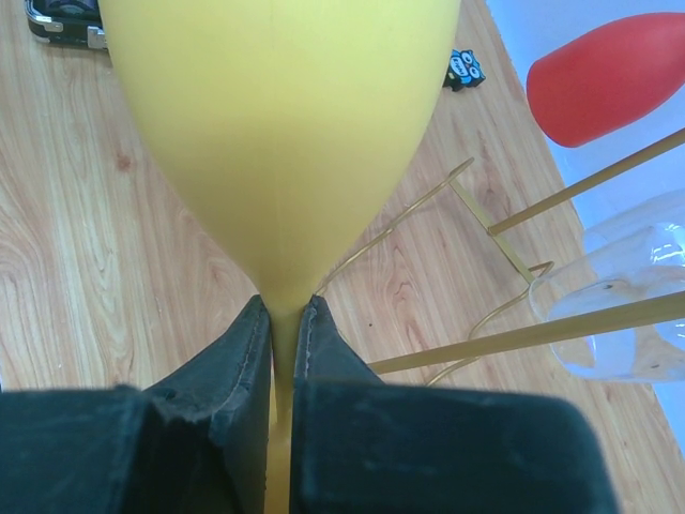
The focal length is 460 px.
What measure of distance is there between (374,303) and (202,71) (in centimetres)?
40.2

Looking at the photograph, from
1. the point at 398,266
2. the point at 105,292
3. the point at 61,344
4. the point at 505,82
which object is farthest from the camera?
the point at 505,82

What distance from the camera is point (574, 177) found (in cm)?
69.0

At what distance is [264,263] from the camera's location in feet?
0.354

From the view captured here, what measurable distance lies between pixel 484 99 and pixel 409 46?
2.082 feet

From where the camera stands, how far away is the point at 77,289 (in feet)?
1.119

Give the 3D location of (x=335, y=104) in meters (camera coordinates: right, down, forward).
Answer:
(-0.001, -0.027, 0.083)

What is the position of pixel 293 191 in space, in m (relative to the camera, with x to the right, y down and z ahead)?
(-0.010, -0.013, 0.092)

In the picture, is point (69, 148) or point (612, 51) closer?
point (612, 51)

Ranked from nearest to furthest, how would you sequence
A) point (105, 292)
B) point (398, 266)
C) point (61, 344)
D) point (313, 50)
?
point (313, 50) < point (61, 344) < point (105, 292) < point (398, 266)

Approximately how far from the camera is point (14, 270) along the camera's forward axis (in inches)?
12.73

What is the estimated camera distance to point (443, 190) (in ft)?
1.863

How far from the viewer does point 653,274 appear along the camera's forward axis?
1.035 ft

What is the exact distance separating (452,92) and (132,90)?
60.3 centimetres

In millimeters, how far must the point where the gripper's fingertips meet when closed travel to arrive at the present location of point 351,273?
321

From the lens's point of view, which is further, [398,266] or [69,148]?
[398,266]

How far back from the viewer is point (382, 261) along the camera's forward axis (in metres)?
0.491

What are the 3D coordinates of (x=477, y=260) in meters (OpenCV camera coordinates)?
(0.158, 0.004, 0.559)

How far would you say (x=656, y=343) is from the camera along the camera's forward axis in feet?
0.927

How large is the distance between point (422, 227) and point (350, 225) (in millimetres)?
440

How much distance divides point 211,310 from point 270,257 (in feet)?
0.989

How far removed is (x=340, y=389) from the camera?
0.115ft

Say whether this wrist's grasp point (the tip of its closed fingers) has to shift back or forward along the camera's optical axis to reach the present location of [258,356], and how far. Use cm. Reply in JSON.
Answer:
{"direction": "back", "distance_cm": 4.7}

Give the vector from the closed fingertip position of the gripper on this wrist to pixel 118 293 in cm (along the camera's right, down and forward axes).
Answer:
(-16.1, 1.3, 20.7)

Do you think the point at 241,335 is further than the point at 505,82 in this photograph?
No

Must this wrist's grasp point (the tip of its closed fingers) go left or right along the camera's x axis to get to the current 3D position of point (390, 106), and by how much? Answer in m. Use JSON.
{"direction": "right", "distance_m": 0.029}
